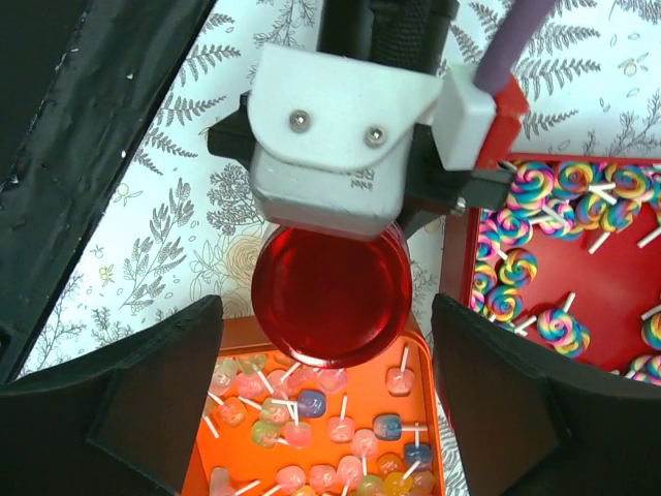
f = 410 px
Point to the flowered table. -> (155, 207)
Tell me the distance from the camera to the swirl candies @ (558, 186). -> 256 millimeters.
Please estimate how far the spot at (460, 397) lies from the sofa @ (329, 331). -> Not in frame.
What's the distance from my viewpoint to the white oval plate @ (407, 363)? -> No white oval plate visible.
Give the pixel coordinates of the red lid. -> (328, 300)
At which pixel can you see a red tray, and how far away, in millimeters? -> (460, 258), 242 millimeters
